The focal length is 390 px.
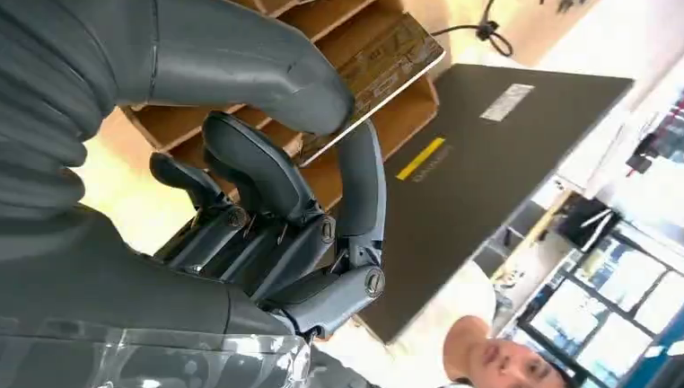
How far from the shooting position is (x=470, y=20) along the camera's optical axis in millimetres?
536

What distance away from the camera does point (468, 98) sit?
49.4 centimetres

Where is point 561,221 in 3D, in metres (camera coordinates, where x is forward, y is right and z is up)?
(2.805, 1.615, -0.203)

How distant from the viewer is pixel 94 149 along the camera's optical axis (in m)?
0.306

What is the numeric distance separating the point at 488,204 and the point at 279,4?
25.5cm

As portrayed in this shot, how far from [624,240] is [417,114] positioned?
523.9 centimetres

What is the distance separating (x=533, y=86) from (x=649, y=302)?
5.189m

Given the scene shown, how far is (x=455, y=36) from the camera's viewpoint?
530 millimetres

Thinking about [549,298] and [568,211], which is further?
[549,298]

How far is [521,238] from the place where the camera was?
8.797 feet

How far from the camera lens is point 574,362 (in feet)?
14.309

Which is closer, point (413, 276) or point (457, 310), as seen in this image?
point (413, 276)

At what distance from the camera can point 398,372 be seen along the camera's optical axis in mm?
877

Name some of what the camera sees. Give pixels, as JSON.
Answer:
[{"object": "card", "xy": [373, 67]}]

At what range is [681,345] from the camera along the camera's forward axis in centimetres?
398.9

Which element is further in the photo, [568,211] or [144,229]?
[568,211]

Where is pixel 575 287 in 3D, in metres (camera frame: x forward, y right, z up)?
(4.471, 2.758, -1.109)

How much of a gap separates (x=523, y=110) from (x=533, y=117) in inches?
0.74
